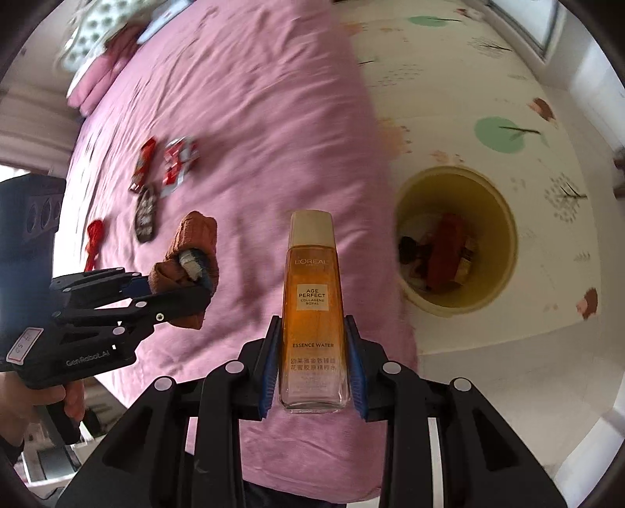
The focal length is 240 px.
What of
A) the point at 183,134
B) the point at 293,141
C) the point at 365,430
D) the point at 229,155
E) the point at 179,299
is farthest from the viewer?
the point at 183,134

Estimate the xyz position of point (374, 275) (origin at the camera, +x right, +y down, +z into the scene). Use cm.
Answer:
(5.6, 1.2, 21.0)

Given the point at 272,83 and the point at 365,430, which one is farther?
the point at 272,83

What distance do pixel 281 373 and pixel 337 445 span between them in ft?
0.54

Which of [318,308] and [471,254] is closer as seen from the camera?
[318,308]

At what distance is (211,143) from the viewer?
0.28m

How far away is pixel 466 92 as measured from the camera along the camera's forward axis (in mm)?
577

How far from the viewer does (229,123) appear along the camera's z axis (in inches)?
10.51

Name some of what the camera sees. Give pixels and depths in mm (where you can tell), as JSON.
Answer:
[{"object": "red scrap", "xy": [94, 235]}, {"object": "dark brown sock", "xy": [145, 213], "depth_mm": 306}, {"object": "pink bed", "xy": [242, 98], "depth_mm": 265}, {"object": "yellow bin", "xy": [504, 219], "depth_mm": 359}, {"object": "patterned floor mat", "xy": [508, 78]}]

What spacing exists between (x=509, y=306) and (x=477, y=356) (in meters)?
0.18

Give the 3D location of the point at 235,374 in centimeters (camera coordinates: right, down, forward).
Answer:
(-2.6, 3.8, 7.3)

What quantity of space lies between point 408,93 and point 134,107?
0.90m

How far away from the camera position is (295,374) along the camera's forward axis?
0.09m

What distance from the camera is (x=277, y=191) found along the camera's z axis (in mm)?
234

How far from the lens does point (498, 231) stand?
39.6 cm

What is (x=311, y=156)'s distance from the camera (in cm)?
22.6

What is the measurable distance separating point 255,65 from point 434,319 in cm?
74.2

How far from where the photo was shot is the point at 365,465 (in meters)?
0.18
